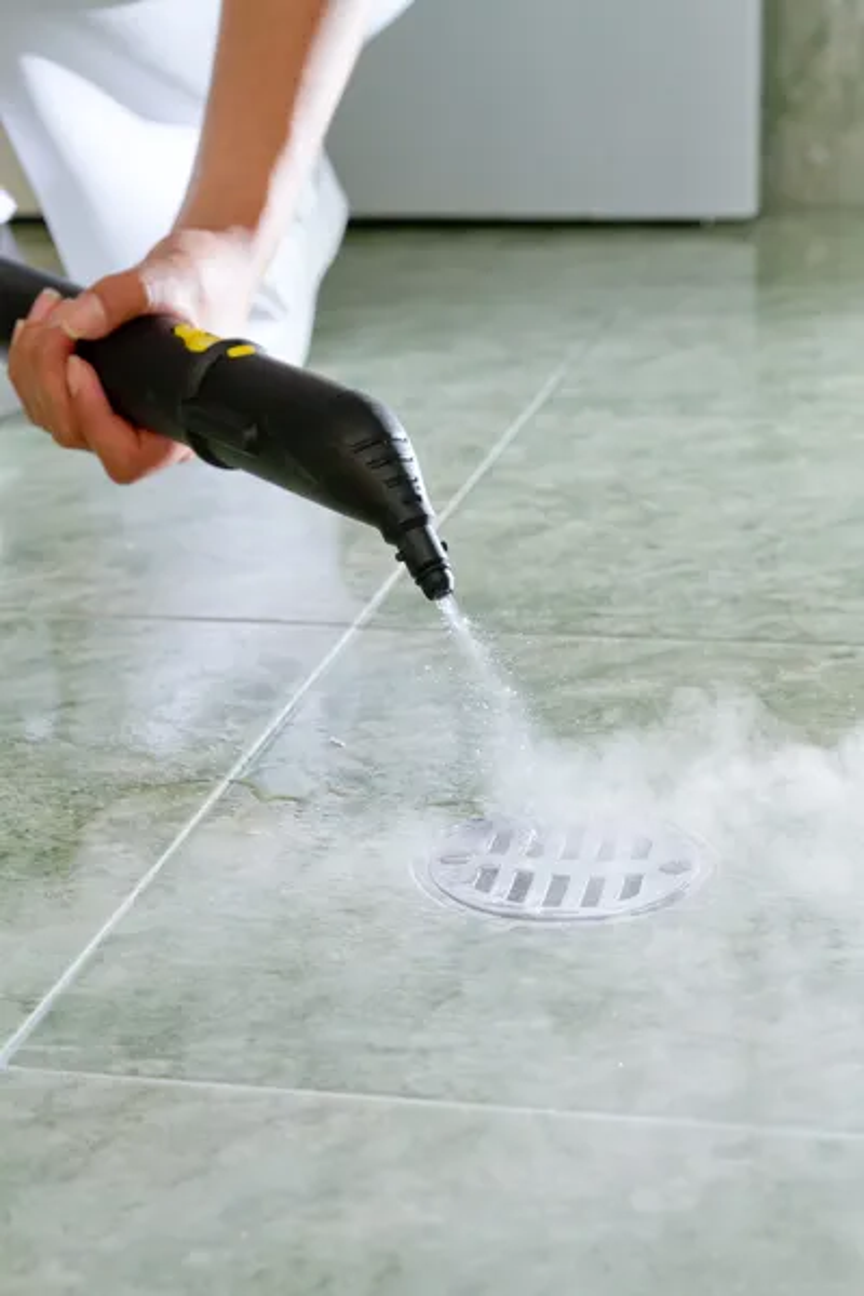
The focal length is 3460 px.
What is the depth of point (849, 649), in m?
1.941
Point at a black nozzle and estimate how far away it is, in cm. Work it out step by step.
Location: (426, 560)
Edges: (411, 528), (443, 597)
Size in pixels = sqrt((443 - 411)^2 + (597 - 528)^2) = 76 px
Physical size ≈ 3.9 cm
Distance = focal length * physical size / size in pixels = 3460 * 3.9 / 76 = 177.6 cm
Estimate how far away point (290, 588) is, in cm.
209.9
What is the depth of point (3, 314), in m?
2.005
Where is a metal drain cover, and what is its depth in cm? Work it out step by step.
Location: (562, 869)
Edges: (417, 871), (709, 869)
Size in pixels = sqrt((709 - 417)^2 + (871 - 869)^2) = 292 px
Physical size ≈ 14.2 cm
Distance = focal length * physical size / size in pixels = 3460 * 14.2 / 292 = 168.3 cm
